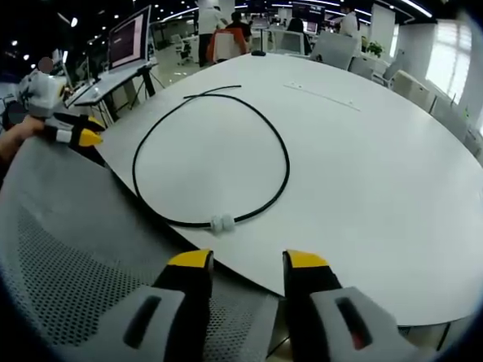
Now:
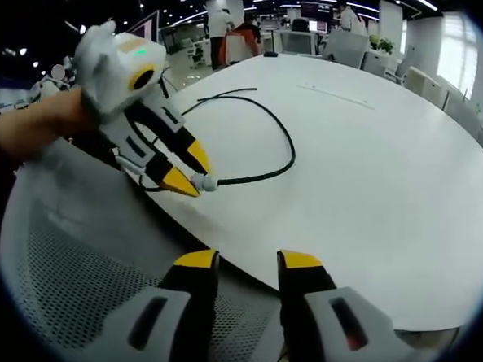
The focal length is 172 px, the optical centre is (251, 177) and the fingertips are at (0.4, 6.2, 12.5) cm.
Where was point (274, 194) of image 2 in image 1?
[264, 193]
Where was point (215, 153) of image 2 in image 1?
[202, 151]
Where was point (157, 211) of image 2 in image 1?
[143, 208]
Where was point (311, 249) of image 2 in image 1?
[309, 247]
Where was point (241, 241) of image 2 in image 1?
[233, 239]
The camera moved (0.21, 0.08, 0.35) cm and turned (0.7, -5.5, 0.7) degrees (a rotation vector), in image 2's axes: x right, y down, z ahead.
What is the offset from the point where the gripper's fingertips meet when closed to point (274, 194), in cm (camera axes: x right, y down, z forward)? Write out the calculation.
In image 1: (264, 193)
Lens distortion: small
With the camera's turn undone = (264, 193) rotated by (-0.7, 5.5, -0.7) degrees = (281, 195)
Disparity in x = 281 − 274 = 7 px, too small to triangulate
Depth ≈ 26.8 cm
Right of the camera ≈ 3.5 cm
Down from the camera ≈ 2.8 cm
Offset = (right, down, depth) − fingertips = (3.5, 2.8, 26.8) − (0.4, 6.2, 12.5) = (3.1, -3.4, 14.3) cm
Between the fingers? no
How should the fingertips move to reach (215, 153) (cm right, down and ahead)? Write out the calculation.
In image 1: (202, 151)
Lens distortion: small
With the camera's turn undone = (202, 151) rotated by (-0.7, 5.5, -0.7) degrees = (219, 154)
Disparity in x = 219 − 215 = 4 px, too small to triangulate
Depth ≈ 34.4 cm
Right of the camera ≈ -7.4 cm
Down from the camera ≈ -4.9 cm
Offset = (right, down, depth) − fingertips = (-7.4, -4.9, 34.4) − (0.4, 6.2, 12.5) = (-7.8, -11.1, 21.9) cm
Between the fingers? no
